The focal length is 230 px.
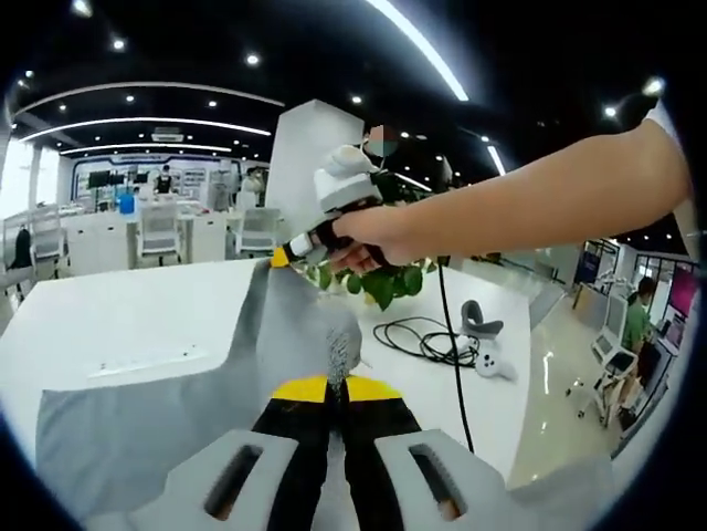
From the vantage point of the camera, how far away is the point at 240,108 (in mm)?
3542

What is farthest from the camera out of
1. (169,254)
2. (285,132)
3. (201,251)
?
(285,132)

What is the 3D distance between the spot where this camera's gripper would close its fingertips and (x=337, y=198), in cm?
19.4

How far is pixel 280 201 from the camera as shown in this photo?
3517 millimetres

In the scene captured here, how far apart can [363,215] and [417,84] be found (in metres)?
3.36

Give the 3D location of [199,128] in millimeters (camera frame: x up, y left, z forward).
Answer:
(3611, 3746, 4318)

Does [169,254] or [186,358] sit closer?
[186,358]

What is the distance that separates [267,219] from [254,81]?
89.60 inches

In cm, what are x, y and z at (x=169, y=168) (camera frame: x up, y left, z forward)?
(256.3, 445.2, 426.6)

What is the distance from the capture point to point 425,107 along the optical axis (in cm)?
286.3

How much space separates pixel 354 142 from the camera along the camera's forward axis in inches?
134.66

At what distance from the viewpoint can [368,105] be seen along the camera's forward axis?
10.322 feet

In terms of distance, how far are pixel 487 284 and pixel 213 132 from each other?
649.4 cm

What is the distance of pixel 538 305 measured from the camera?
3.048 feet

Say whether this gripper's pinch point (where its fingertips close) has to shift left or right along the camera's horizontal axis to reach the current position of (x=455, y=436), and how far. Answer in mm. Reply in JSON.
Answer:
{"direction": "right", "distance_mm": 194}

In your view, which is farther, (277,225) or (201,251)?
(277,225)

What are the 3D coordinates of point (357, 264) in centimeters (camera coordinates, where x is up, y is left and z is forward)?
(0.7, -1.5, 31.7)

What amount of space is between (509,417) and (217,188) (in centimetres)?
373.2

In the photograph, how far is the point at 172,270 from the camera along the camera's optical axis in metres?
0.75

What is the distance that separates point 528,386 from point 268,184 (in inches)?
164.91

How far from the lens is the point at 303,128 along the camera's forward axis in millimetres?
3124

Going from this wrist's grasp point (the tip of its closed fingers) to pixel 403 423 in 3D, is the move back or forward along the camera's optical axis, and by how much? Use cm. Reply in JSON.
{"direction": "back", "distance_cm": 5.6}

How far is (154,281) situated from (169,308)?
0.23m

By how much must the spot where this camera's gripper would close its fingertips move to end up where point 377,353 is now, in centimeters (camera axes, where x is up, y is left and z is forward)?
(-15.0, -7.8, 41.6)

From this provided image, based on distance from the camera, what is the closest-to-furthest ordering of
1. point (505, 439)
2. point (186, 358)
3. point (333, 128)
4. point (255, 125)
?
1. point (505, 439)
2. point (186, 358)
3. point (333, 128)
4. point (255, 125)

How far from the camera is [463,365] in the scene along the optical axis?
510mm

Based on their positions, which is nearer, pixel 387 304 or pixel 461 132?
pixel 387 304
